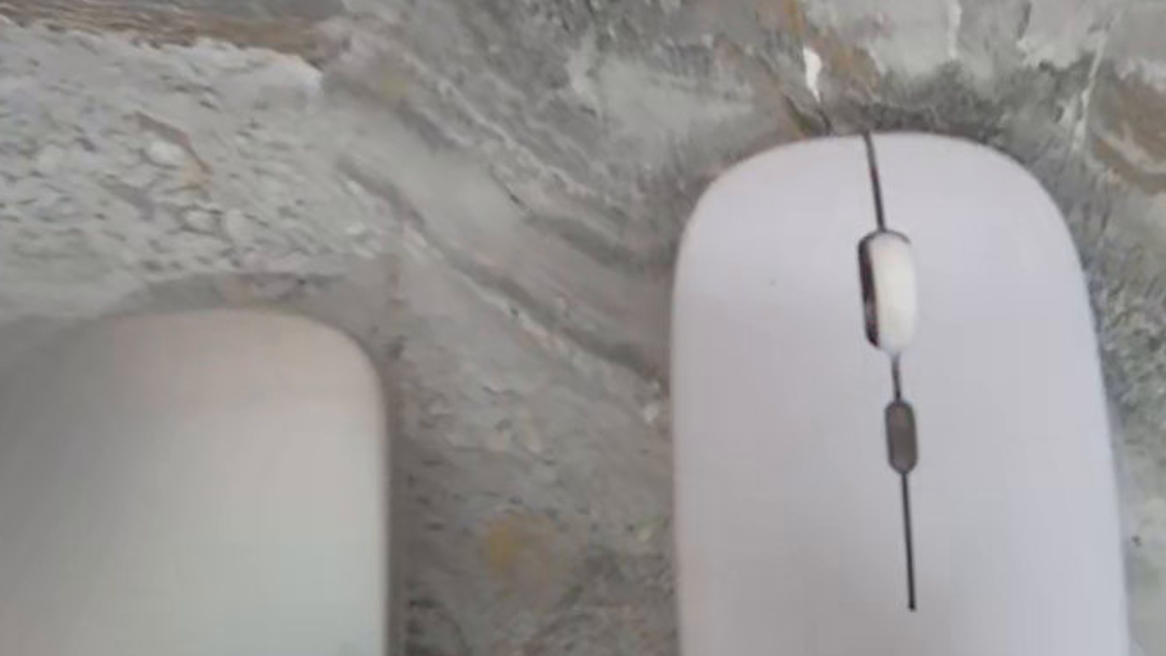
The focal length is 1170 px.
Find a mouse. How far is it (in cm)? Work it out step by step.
Location: (905, 595)
Endpoints: (677, 593), (1124, 568)
Span in pixels = sqrt((1124 - 677)^2 + (593 - 568)^2) = 448 px
Actual span: about 5.5 cm
Depth = focal length * actual span / span in pixels = 1170 * 5.5 / 448 = 14.4 cm
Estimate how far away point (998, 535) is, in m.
0.14
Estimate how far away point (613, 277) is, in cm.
16.6
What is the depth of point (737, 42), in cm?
17.0
